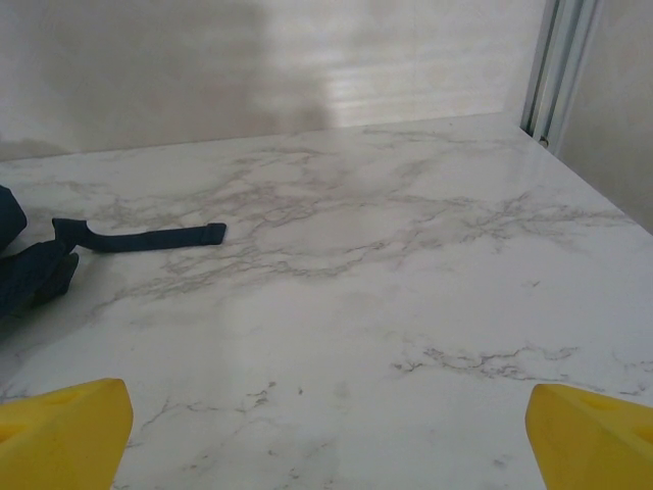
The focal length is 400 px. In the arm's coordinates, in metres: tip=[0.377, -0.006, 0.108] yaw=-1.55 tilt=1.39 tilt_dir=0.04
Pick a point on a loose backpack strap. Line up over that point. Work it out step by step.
Loose backpack strap: pixel (144, 237)
Where the gripper would land: below the picture
Gap right in the picture ≈ -0.156 m
Gap up in the picture ≈ 0.208 m
Picture right, in the arm's axes = (cos(yaw), sin(yaw)) = (cos(-1.55), sin(-1.55)) = (0.021, -1.000)
Picture up, in the arm's axes = (-sin(yaw), cos(yaw)) = (1.000, 0.021)
Move = gap right × picture right + gap up × picture up = -0.156 × (0.021, -1.000) + 0.208 × (1.000, 0.021) = (0.205, 0.160) m
New position = tip + move = (0.377, -0.006) + (0.205, 0.160) = (0.582, 0.154) m
Length of the move = √(0.205² + 0.160²) = 0.260 m
Lined up before moving (within 0.02 m)? 0.260 ≥ 0.02, so no
